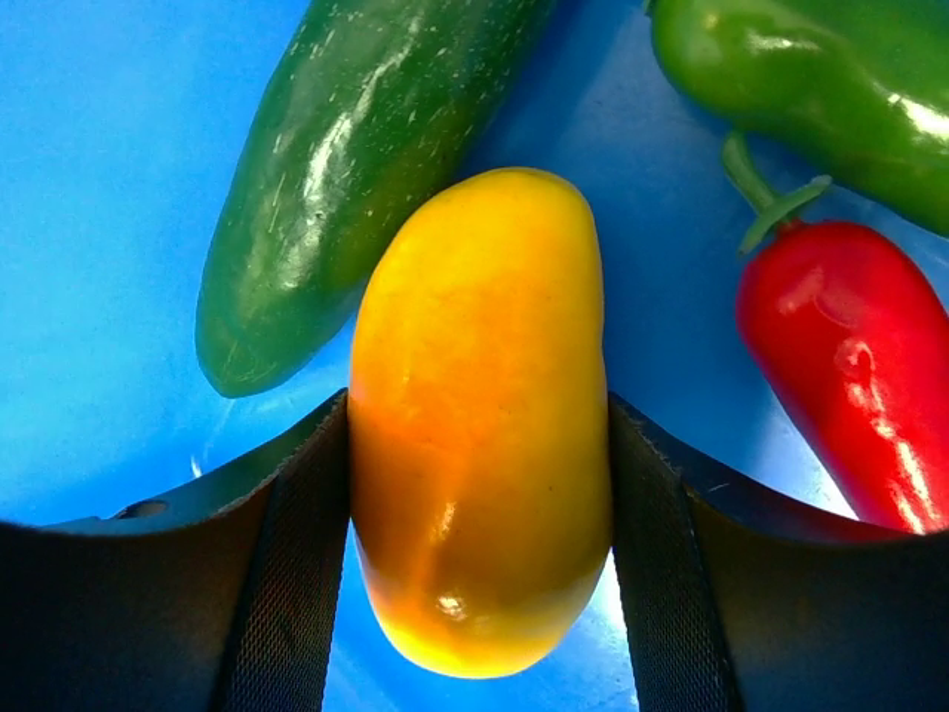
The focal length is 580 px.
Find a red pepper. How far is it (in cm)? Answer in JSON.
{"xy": [841, 319], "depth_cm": 10.6}
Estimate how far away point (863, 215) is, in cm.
12.2
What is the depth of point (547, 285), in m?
0.117
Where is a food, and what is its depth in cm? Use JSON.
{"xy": [482, 511], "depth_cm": 10.9}
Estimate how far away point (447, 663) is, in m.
0.114
